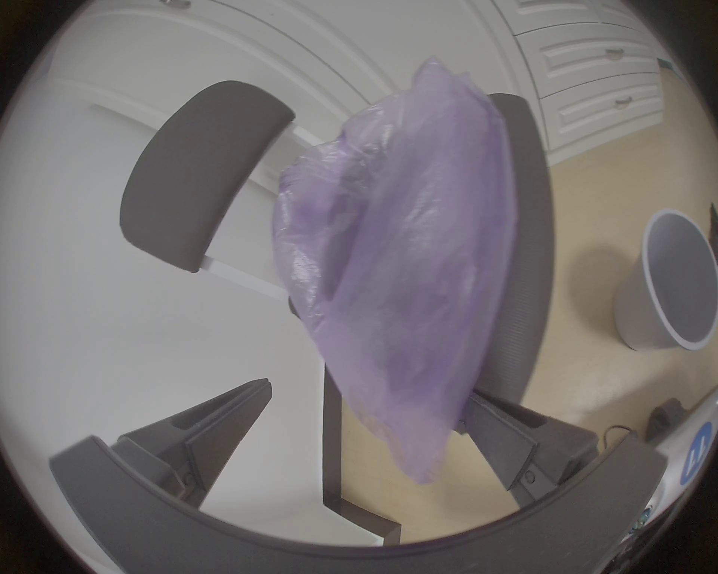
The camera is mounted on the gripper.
(1) Are the camera and pixel (212, 389) less than 0.85 meters apart? Write 1 for yes and 0 for no.
Solution: 1
(2) How far into the scene is pixel (294, 452), counting from the camera?
Solution: About 0.523 meters.
(3) Give the depth of pixel (245, 443) relative to the camera.
Solution: About 0.428 meters.
(4) Is pixel (190, 242) nearer to the camera than pixel (380, 451), or the other way round?
Solution: Pixel (190, 242).
